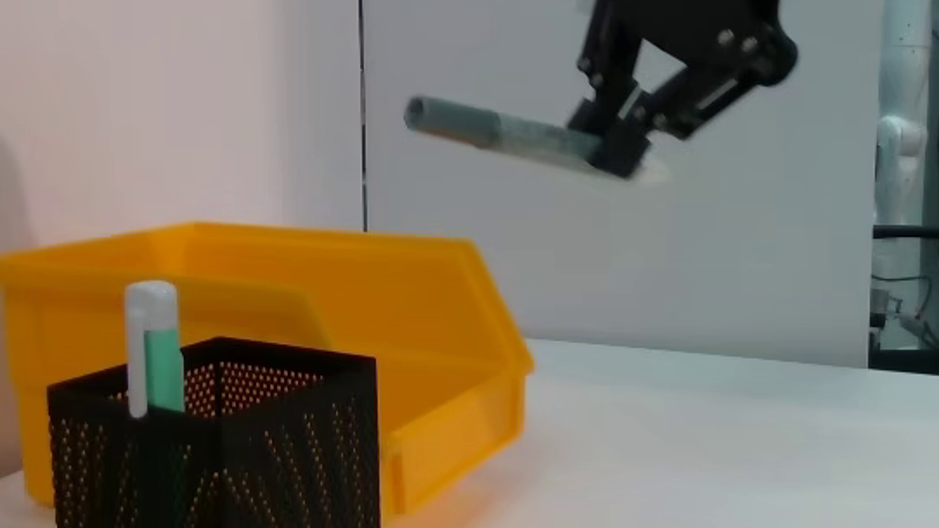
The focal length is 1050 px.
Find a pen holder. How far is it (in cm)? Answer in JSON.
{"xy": [229, 511], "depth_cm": 28.9}
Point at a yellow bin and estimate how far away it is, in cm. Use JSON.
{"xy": [413, 303], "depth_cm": 53.1}
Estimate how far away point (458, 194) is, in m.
0.834
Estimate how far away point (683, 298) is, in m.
0.789
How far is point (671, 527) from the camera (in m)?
0.477
